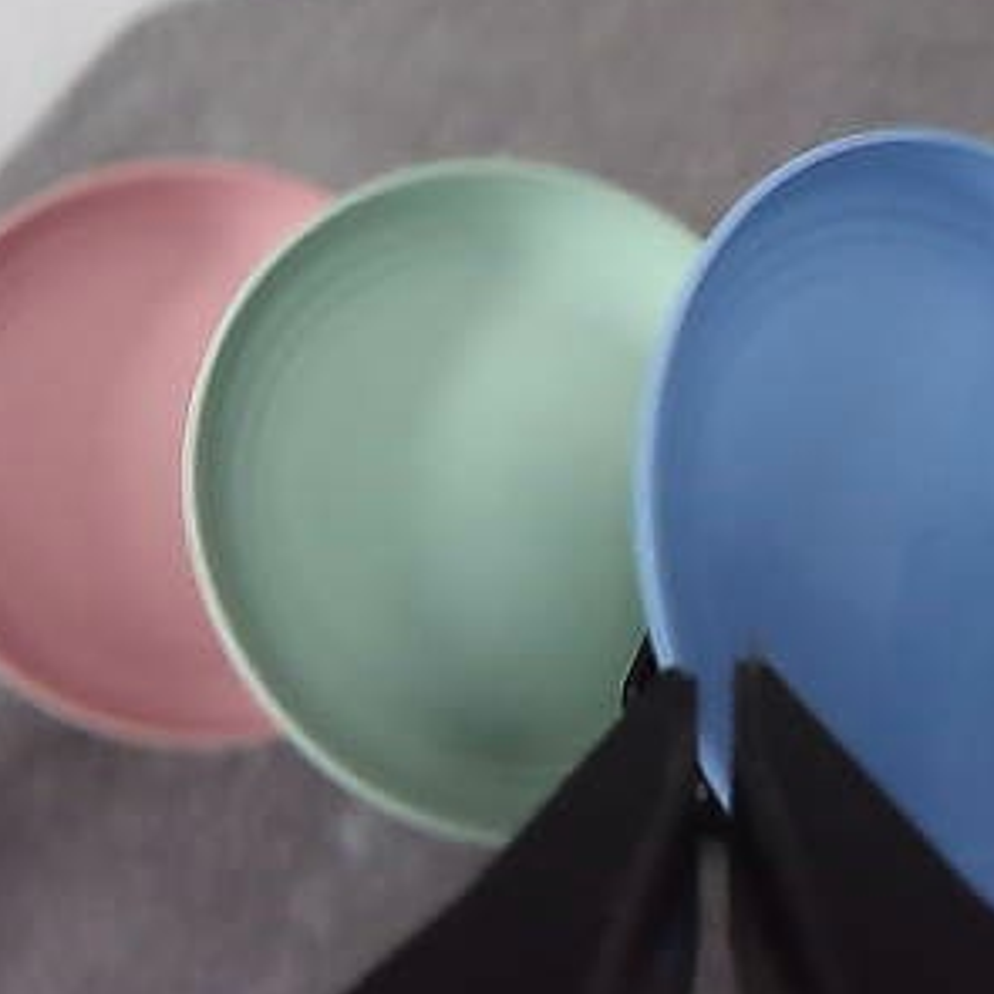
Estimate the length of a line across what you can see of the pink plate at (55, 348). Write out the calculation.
Actual size: about 18.4 cm
Edges: (65, 716), (121, 166)
Size in pixels = sqrt((121 - 65)^2 + (716 - 166)^2) = 553 px
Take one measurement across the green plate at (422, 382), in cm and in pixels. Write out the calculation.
Actual size: about 18.4 cm
Edges: (374, 803), (467, 163)
Size in pixels = sqrt((467 - 374)^2 + (803 - 163)^2) = 647 px
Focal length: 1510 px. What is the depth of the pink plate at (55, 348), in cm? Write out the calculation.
Depth = focal length * actual size / size in pixels = 1510 * 18.4 / 553 = 50.2 cm
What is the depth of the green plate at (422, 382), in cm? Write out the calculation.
Depth = focal length * actual size / size in pixels = 1510 * 18.4 / 647 = 42.9 cm
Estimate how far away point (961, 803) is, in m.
0.32
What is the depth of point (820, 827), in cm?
9.2
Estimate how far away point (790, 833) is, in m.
0.09
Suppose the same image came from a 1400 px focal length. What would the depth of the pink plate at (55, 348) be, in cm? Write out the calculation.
Depth = focal length * actual size / size in pixels = 1400 * 18.4 / 553 = 46.6 cm
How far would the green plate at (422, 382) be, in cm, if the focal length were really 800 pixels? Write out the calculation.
Depth = focal length * actual size / size in pixels = 800 * 18.4 / 647 = 22.8 cm
